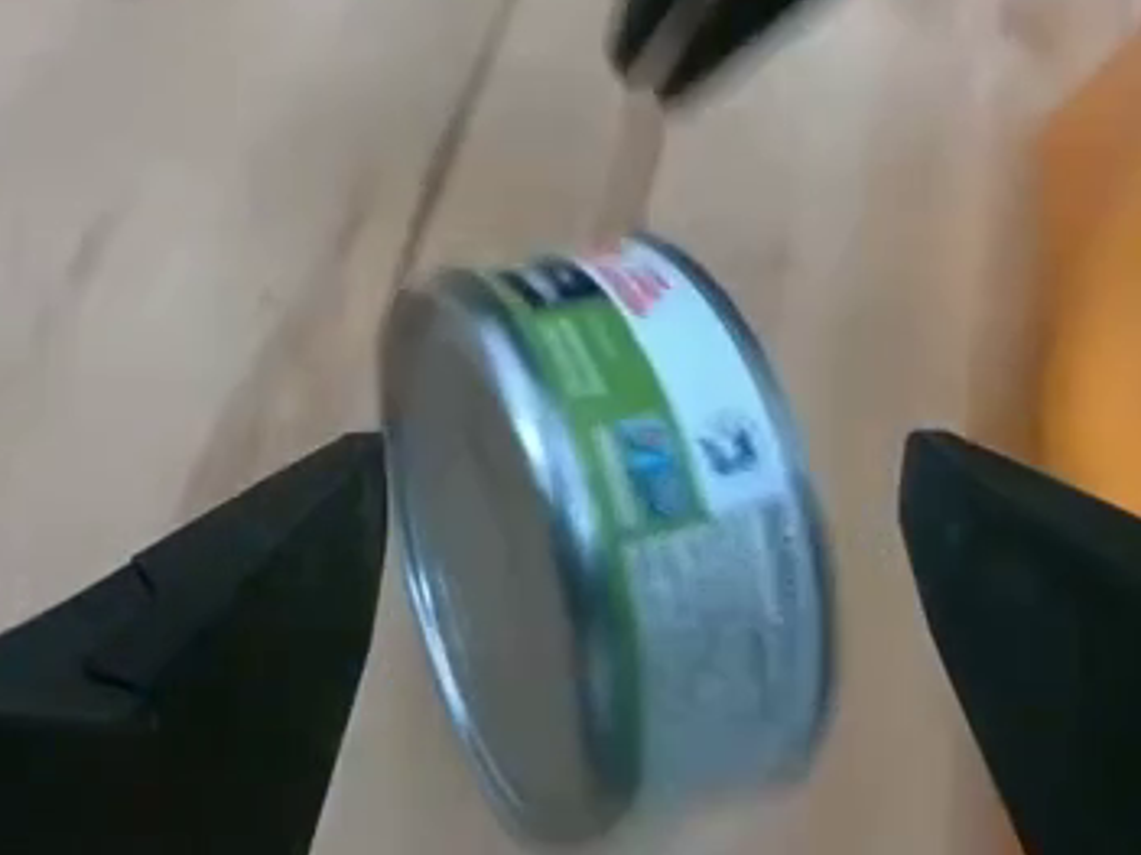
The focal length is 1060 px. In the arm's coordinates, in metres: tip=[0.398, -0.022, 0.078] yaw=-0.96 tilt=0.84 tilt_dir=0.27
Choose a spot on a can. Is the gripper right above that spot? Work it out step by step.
Can: at (599, 538)
Where the gripper would land: (620, 490)
Gap right in the image ≈ -0.003 m
Gap up in the image ≈ -0.005 m
Image right, in the arm's axes = (cos(yaw), sin(yaw)) = (cos(-0.96), sin(-0.96)) = (0.574, -0.819)
Image up, in the arm's axes = (-sin(yaw), cos(yaw)) = (0.819, 0.574)
Move = gap right × image right + gap up × image up = -0.003 × (0.574, -0.819) + (-0.005) × (0.819, 0.574) = (-0.006, 0.000) m
Target = tip + move = (0.398, -0.022) + (-0.006, 0.000) = (0.392, -0.022) m
Distance to move = √((-0.006)² + 0.000²) = 0.006 m
Lined up (within 0.02 m)? 0.006 < 0.02, so yes
